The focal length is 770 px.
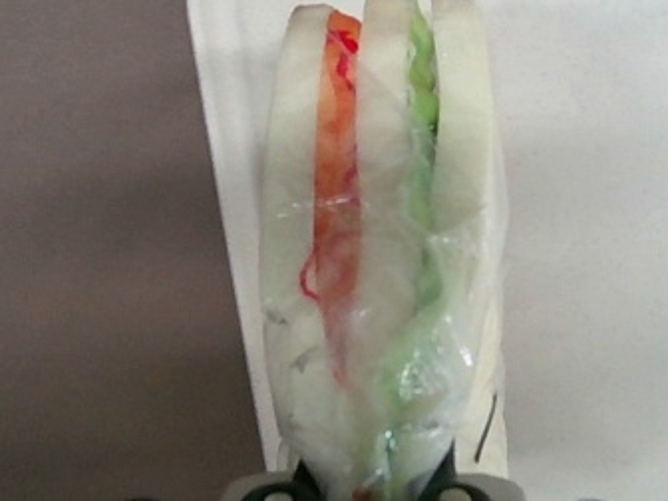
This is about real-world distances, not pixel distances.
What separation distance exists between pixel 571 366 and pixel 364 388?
140mm

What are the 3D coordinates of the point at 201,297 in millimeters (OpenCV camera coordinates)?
(-42, 15, 263)

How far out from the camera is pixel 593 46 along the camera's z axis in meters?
0.213

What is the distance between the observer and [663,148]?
0.711 ft

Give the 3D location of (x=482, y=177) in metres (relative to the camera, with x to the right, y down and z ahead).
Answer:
(0.027, -0.013, 0.136)

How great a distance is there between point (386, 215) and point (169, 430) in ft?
0.572

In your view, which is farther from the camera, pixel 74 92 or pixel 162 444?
pixel 162 444

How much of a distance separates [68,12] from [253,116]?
0.216ft

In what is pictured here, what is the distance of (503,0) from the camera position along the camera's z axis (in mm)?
215

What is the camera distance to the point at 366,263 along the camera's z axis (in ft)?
0.423

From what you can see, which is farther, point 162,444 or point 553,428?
point 162,444

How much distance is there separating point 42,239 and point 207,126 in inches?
2.83

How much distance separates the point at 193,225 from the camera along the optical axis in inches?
10.11

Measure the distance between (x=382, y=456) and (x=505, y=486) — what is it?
0.079 feet

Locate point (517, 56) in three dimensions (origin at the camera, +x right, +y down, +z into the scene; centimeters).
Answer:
(5.4, -5.7, 21.8)

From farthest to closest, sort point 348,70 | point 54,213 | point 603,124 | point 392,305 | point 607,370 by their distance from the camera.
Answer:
point 54,213, point 607,370, point 603,124, point 348,70, point 392,305

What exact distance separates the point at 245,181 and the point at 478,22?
10.8 centimetres

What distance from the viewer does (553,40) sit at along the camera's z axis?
21.5 cm

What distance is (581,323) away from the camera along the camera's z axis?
0.237 m

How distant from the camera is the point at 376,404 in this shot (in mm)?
121

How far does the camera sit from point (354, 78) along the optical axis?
0.148 metres

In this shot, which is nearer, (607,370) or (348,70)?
(348,70)

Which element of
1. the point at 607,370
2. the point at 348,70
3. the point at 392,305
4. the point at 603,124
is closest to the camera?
the point at 392,305
